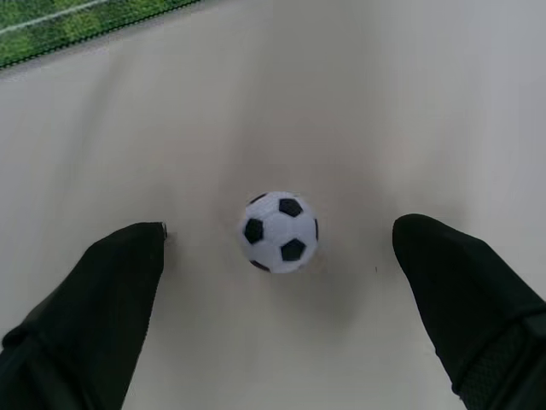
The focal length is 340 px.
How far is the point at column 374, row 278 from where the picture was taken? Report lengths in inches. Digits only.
3.9
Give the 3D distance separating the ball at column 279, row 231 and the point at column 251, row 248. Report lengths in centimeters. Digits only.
1.0
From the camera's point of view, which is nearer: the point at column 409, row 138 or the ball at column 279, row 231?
ball at column 279, row 231
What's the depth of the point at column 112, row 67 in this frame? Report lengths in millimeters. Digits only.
116
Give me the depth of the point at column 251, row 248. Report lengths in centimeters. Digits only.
9.6
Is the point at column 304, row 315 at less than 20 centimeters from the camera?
yep
